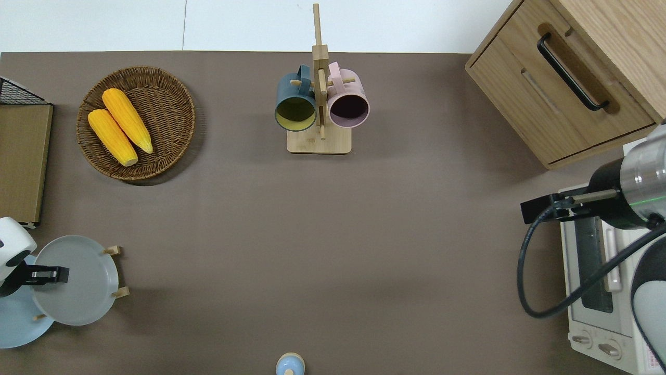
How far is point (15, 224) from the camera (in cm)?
54.6
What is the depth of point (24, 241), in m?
0.54
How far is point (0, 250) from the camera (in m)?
0.52
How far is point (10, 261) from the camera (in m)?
0.53
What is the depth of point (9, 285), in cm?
56.1
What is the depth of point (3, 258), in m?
0.52
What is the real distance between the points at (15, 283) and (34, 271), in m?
0.04
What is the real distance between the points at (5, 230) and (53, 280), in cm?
12.5
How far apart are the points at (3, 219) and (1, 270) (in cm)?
7.7
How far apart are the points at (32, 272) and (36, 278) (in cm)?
1.3
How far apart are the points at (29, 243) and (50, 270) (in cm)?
10.5
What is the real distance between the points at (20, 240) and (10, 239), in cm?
1.2
